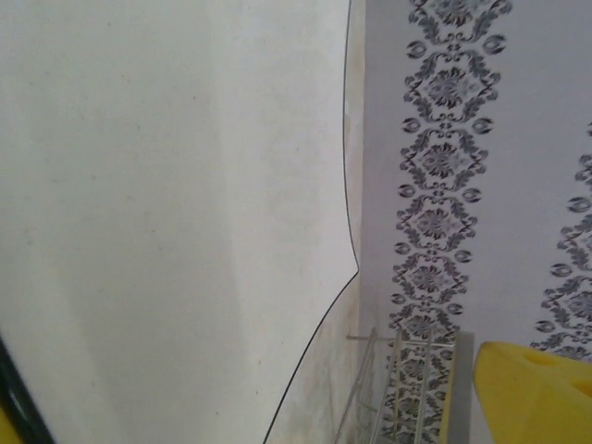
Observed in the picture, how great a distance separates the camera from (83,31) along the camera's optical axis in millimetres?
89

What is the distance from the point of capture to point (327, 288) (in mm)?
293

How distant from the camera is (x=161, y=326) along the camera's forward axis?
12.7 centimetres

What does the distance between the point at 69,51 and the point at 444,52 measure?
0.912 ft

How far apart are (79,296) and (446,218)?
1.013 feet

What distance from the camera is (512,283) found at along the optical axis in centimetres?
32.9

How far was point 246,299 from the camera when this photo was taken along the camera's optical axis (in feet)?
0.586

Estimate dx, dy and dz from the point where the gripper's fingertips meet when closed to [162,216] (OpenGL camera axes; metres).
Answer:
(-0.043, 0.037, -0.027)

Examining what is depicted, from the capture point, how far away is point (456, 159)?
309mm

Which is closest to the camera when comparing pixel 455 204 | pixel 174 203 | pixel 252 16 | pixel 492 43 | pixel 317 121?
pixel 174 203

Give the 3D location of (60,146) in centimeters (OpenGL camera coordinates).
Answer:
(-5.6, 1.9, -8.8)

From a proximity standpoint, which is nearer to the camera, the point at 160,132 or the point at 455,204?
the point at 160,132

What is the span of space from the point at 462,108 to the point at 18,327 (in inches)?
12.35

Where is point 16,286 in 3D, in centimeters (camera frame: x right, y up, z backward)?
(-6.3, -1.4, -8.3)

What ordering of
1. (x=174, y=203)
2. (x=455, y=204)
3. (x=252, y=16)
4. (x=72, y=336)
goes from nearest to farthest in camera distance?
1. (x=72, y=336)
2. (x=174, y=203)
3. (x=252, y=16)
4. (x=455, y=204)

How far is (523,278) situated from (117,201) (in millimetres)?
343

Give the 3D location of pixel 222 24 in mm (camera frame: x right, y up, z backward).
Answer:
(-25, 76, -136)

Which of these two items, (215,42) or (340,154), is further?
(340,154)

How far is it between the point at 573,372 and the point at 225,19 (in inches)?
5.91

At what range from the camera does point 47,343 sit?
0.091m

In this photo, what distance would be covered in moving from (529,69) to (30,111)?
0.311 meters

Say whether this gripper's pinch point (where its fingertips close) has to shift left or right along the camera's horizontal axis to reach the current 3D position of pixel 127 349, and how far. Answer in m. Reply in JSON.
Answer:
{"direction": "left", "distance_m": 0.052}

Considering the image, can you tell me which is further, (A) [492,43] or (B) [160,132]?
(A) [492,43]

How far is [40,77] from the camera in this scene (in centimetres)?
8.2

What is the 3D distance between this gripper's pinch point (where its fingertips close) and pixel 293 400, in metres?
0.186

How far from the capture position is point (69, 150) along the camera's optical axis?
90 millimetres

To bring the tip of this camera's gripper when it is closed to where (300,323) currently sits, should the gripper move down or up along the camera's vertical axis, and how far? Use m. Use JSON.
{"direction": "down", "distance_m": 0.033}
